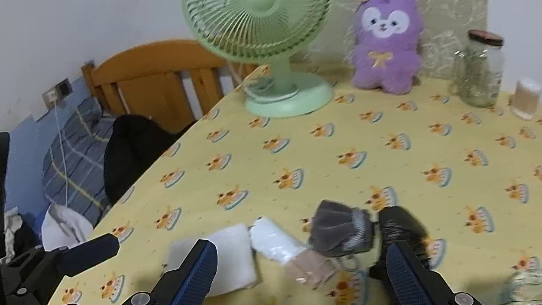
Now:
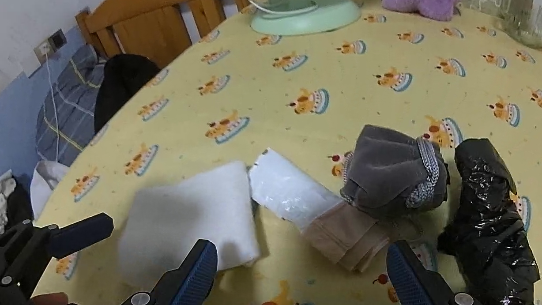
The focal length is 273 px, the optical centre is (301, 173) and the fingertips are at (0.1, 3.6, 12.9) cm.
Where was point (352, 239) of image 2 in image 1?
[312, 271]
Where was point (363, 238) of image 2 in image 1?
[318, 269]
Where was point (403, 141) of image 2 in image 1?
[343, 210]
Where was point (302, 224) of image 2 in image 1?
[283, 262]
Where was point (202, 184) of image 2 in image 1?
[219, 238]
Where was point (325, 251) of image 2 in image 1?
[297, 278]
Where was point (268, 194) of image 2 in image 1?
[261, 244]
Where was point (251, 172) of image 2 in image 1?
[251, 231]
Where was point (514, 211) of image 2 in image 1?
[423, 251]
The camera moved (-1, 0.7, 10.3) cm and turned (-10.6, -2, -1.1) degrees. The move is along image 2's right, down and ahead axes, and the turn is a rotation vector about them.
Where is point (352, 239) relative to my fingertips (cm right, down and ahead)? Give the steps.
Match in image 1: (312, 271)
Lens distortion: small
Corrected for the turn = (312, 271) rotated by (10.6, 2, 1.1) degrees = (320, 217)
Parallax in x = 320 - 352 = -32 px
Pixels from centre = 320 - 301 = 19 px
Depth = (focal length × move right - pixels from centre × move ahead) / parallax = (273 × (-1) - 19 × 10.3) / (-32) = (-273 - 195.7) / (-32) = -468.7 / (-32) = 14.6 cm
Right of the camera ≈ 2.9 cm
Down from the camera ≈ 3.7 cm
Offset = (right, down, depth) - fingertips = (2.9, 3.7, 14.6) - (0.1, 3.6, 12.9) = (2.8, 0.1, 1.7) cm
Between the fingers? no
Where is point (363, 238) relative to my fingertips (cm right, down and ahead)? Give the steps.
Match in image 1: (318, 269)
Lens distortion: small
Corrected for the turn = (318, 269) rotated by (10.6, 2, 1.1) degrees = (325, 216)
Parallax in x = 325 - 363 = -38 px
Pixels from centre = 325 - 301 = 24 px
Depth = (focal length × move right - pixels from centre × move ahead) / parallax = (273 × (-1) - 24 × 10.3) / (-38) = (-273 - 247.2) / (-38) = -520.2 / (-38) = 13.7 cm
Right of the camera ≈ 3.3 cm
Down from the camera ≈ 3.4 cm
Offset = (right, down, depth) - fingertips = (3.3, 3.4, 13.7) - (0.1, 3.6, 12.9) = (3.2, -0.2, 0.8) cm
Between the fingers? maybe
